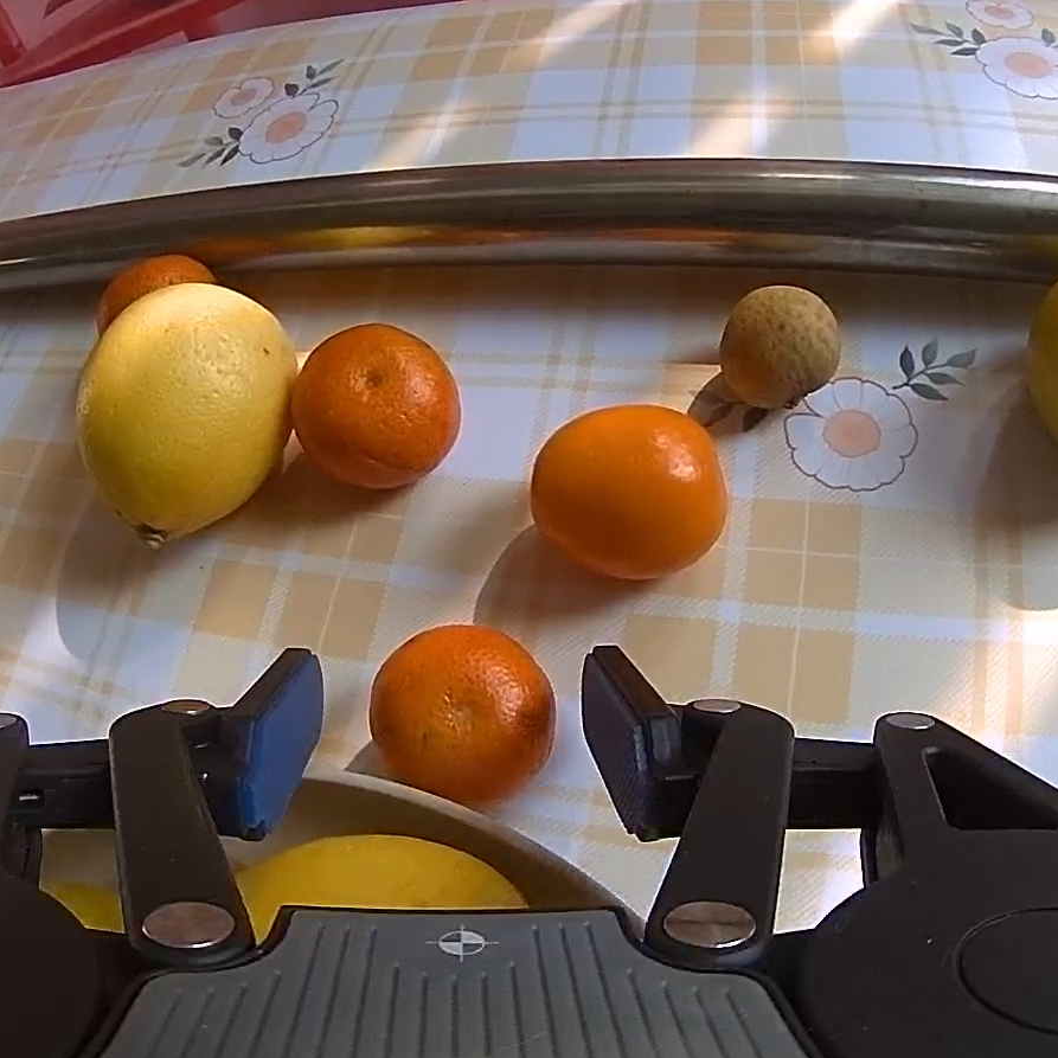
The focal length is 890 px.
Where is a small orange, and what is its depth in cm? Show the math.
Location: (376, 403)
Edges: (307, 359), (444, 455)
Span in the image = √((444 - 307)² + (455 - 359)²) = 167 px
True span ≈ 3.8 cm
Depth = focal length · true span / span in the image = 890 · 3.8 / 167 = 20.3 cm
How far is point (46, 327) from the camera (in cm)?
29.3
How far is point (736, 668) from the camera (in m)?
0.171
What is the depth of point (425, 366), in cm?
19.9
